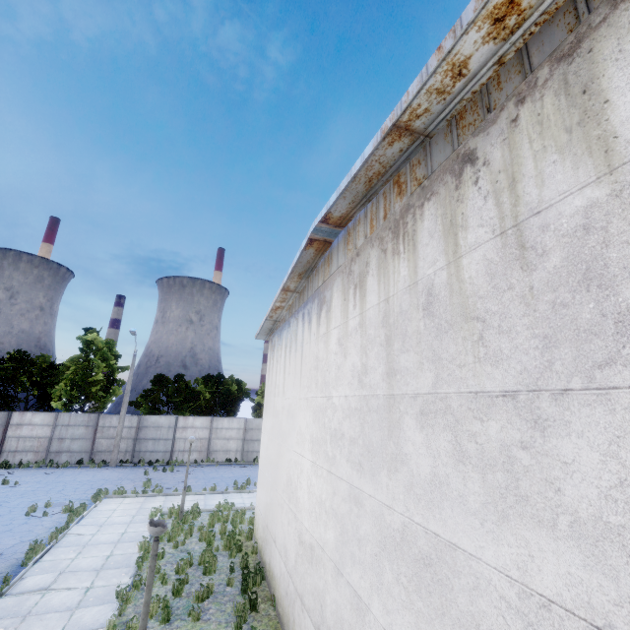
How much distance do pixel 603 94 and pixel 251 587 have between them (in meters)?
12.0

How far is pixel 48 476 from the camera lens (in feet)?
66.5

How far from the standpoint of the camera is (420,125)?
3.88 meters

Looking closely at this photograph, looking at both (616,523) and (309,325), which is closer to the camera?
(616,523)

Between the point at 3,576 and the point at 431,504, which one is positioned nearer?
the point at 431,504

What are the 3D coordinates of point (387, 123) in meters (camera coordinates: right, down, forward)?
(0.92, -2.44, 4.01)

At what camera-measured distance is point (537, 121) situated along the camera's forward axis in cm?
264

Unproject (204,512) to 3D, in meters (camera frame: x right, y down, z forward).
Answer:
(-5.29, 9.43, 15.05)

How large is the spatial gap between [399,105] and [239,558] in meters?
13.4

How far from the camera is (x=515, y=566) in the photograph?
236 centimetres

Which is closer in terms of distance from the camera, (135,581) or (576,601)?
(576,601)

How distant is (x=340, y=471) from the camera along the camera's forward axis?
17.9ft

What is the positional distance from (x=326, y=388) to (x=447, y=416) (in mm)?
3610

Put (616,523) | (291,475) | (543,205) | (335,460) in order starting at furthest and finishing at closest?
(291,475) > (335,460) > (543,205) > (616,523)

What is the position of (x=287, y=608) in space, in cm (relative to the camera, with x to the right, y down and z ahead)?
(-62, 672, 720)

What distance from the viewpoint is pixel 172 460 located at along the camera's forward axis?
25969 millimetres

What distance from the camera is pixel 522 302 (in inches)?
101

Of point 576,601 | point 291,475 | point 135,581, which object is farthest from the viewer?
point 135,581

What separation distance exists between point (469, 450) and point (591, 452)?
103 centimetres

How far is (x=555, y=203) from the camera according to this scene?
241cm

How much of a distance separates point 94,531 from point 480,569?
15.5m

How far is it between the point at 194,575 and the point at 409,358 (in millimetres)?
10498

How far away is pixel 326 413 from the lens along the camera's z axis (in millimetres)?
6426
